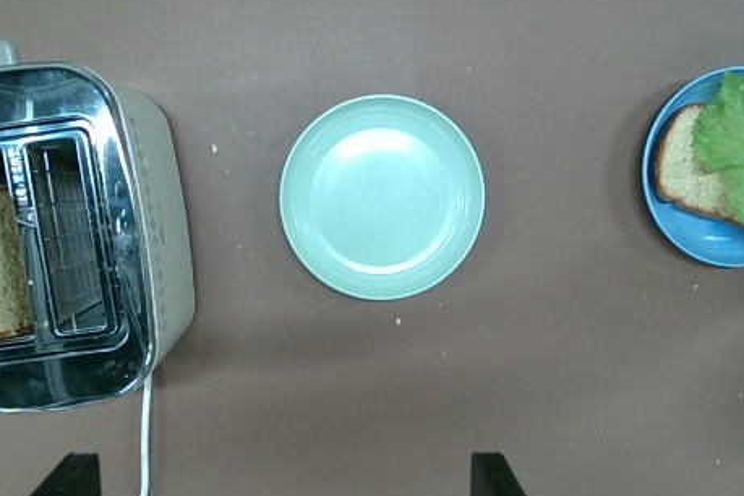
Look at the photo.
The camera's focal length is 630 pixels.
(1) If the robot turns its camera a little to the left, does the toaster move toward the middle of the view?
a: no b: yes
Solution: b
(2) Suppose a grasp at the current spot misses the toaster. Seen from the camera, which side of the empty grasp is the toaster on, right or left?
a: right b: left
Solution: b
